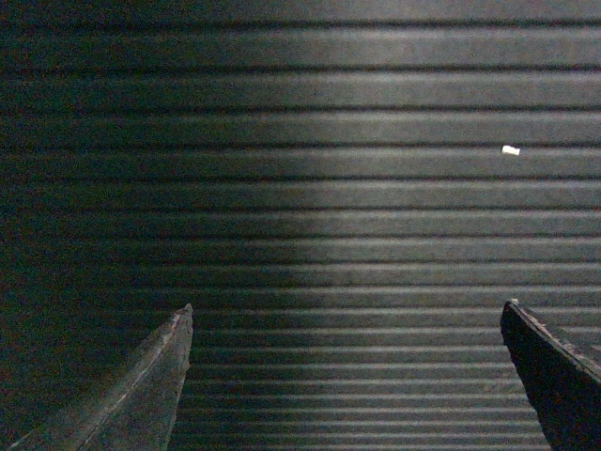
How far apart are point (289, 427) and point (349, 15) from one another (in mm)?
383

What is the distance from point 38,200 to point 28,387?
19.9cm

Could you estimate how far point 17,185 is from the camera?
25.7 cm

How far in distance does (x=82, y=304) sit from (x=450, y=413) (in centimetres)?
36.9

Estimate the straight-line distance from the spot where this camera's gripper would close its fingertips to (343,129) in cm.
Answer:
16.7

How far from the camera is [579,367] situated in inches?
2.82

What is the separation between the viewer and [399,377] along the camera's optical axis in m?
0.365

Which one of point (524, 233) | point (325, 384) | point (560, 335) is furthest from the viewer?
point (325, 384)

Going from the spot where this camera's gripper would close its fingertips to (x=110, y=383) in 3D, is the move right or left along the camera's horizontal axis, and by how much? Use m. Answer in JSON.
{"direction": "left", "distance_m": 0.048}

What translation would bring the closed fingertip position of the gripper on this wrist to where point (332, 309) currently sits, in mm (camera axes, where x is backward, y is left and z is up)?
(-218, -12, -42)

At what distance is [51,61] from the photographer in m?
0.222

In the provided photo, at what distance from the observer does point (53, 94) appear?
0.229 metres

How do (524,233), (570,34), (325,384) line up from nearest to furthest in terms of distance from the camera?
(570,34)
(524,233)
(325,384)

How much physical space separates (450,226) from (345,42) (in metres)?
0.149

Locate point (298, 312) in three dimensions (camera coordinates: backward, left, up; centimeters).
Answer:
(-32.0, 0.9, -6.7)

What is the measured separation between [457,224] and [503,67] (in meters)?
0.108

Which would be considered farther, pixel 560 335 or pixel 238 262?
pixel 238 262

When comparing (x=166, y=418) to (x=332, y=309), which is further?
(x=332, y=309)

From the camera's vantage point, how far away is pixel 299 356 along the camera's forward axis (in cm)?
34.8

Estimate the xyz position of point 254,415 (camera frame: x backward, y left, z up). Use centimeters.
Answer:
(-39.2, 5.7, -19.1)

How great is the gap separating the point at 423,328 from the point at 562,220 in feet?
0.455

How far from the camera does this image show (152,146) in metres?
0.246

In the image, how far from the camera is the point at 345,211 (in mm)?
272

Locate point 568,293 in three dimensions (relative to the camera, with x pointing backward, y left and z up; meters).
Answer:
(-0.311, -0.215, -0.050)

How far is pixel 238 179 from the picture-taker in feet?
0.852

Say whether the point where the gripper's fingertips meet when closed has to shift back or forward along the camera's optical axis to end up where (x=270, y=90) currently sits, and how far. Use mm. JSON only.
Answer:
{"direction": "forward", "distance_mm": 128}
